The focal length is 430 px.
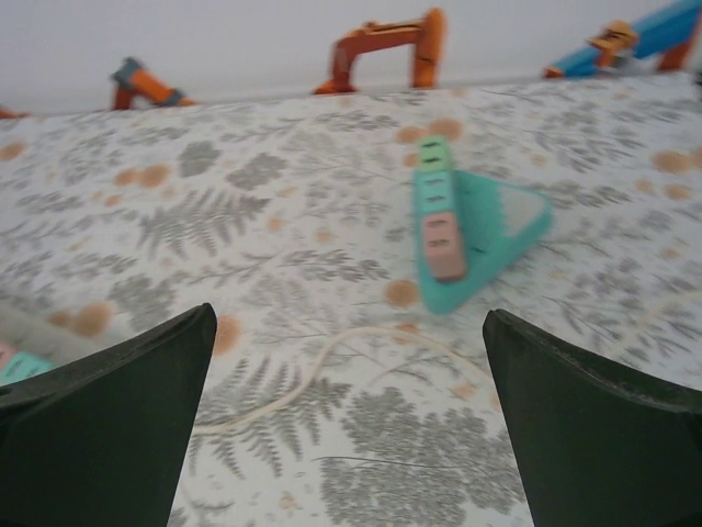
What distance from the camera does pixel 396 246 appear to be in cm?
42.4

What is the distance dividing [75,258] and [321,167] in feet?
0.992

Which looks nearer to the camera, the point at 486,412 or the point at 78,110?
the point at 486,412

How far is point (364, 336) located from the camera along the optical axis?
0.382m

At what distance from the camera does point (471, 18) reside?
1.591 ft

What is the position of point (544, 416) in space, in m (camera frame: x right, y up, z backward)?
(0.046, -0.037, -0.102)

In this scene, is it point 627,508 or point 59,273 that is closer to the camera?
point 627,508

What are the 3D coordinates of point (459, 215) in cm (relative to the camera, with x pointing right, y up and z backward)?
(8.7, 3.8, -35.5)

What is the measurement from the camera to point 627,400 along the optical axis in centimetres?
7.3

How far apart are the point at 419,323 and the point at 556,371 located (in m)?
0.284

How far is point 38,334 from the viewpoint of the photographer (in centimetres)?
44.5

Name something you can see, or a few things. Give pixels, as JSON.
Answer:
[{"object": "white cable", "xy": [321, 358]}]

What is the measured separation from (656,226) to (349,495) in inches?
13.84

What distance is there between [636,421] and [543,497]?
1.82 inches

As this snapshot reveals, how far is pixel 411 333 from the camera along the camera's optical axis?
1.231 feet

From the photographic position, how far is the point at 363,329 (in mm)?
385

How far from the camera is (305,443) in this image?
344 millimetres

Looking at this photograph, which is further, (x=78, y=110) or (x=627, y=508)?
(x=78, y=110)
